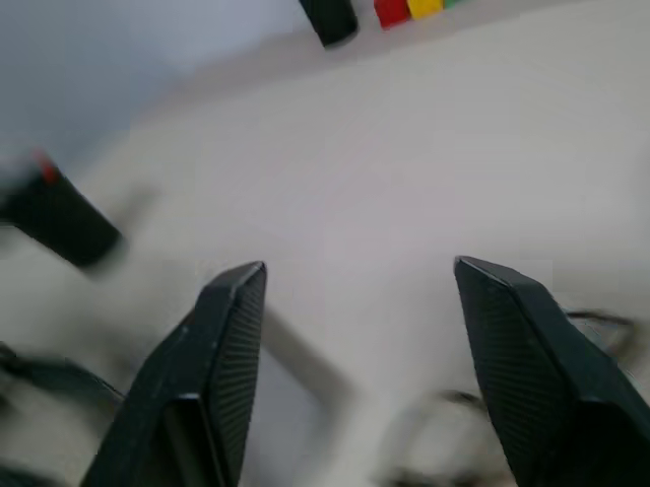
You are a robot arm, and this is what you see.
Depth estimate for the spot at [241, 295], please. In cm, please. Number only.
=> 7.8
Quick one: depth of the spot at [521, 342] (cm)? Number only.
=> 6.9
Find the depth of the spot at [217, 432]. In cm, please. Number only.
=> 6.2
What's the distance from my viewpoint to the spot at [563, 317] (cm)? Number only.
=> 6.8
